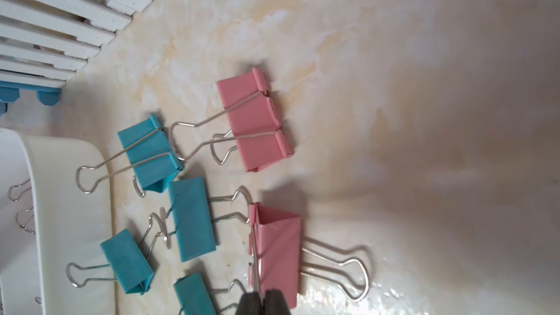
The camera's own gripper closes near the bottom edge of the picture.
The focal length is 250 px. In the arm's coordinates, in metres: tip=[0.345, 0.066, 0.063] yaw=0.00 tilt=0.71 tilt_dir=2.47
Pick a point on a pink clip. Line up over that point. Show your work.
Pink clip: at (278, 254)
Going straight down, the gripper lands at: (315, 262)
Gap right in the image: about -0.013 m
Gap up in the image: about 0.006 m
Image right, in the arm's axes = (cos(yaw), sin(yaw)) = (cos(0.00), sin(0.00)) = (1.000, 0.000)
Image up, in the arm's axes = (-sin(yaw), cos(yaw)) = (0.000, 1.000)
Move = gap right * image right + gap up * image up = -0.013 * (1.000, 0.000) + 0.006 * (0.000, 1.000) = (-0.013, 0.006) m
Target = tip + move = (0.345, 0.066) + (-0.013, 0.006) = (0.332, 0.072) m
Length of the move = sqrt((-0.013)^2 + 0.006^2) = 0.014 m
Lined up before moving (within 0.02 m)? 0.014 < 0.02, so yes
